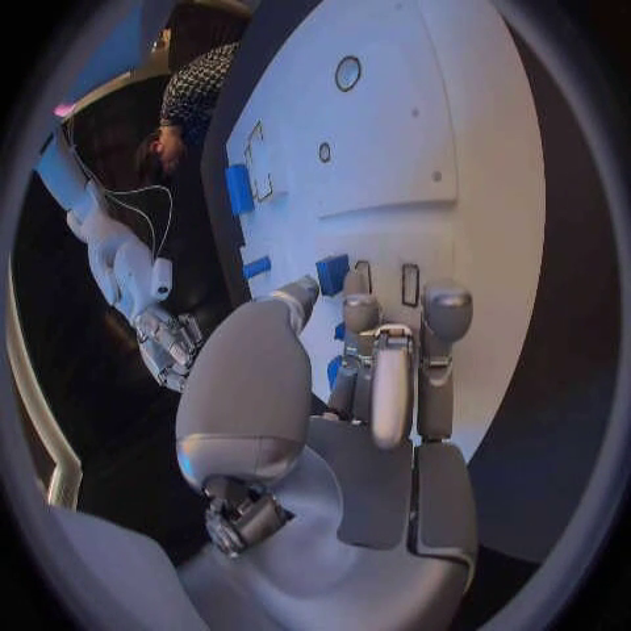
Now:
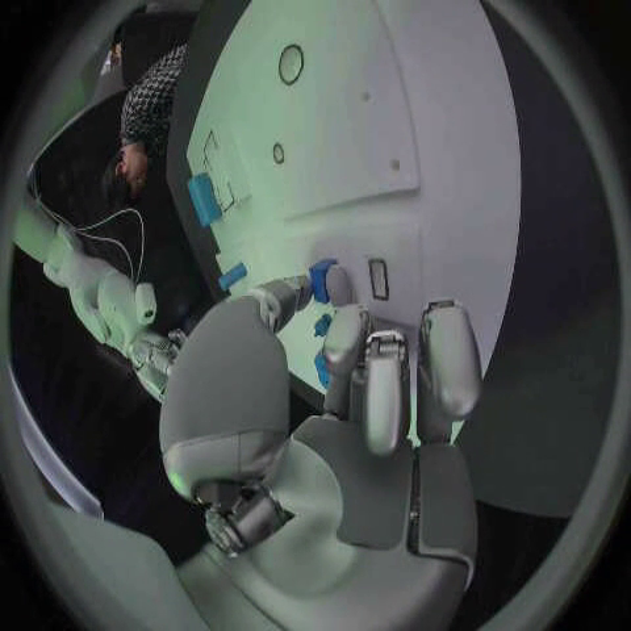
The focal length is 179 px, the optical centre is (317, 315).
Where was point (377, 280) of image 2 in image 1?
[409, 286]
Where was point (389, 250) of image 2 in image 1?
[423, 257]
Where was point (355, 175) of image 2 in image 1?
[398, 181]
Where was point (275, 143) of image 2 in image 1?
[323, 143]
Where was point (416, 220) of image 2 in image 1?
[450, 231]
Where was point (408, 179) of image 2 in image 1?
[448, 191]
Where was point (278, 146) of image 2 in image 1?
[325, 145]
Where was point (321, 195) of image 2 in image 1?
[362, 196]
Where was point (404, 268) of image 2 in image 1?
[435, 277]
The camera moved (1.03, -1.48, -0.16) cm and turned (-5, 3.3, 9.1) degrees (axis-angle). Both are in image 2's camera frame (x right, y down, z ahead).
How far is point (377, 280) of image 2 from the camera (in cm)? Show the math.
Same point in image 1: (409, 286)
Lens distortion: too large to triangulate
Depth ≈ 10.9 cm
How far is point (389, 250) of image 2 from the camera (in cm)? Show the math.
Same point in image 1: (423, 257)
Lens distortion: too large to triangulate
Depth ≈ 9.6 cm
